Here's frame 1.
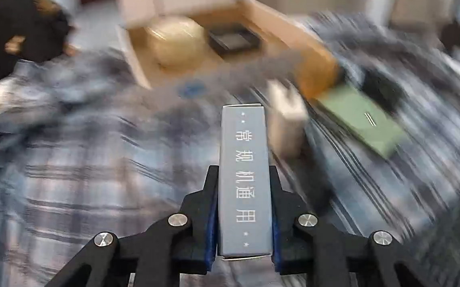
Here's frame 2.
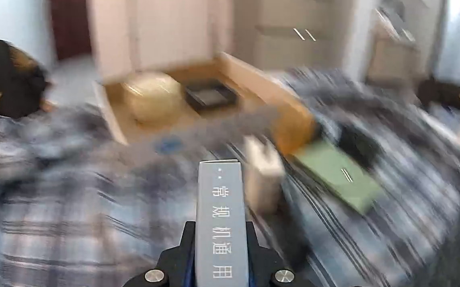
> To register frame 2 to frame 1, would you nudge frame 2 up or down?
up
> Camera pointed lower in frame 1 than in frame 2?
yes
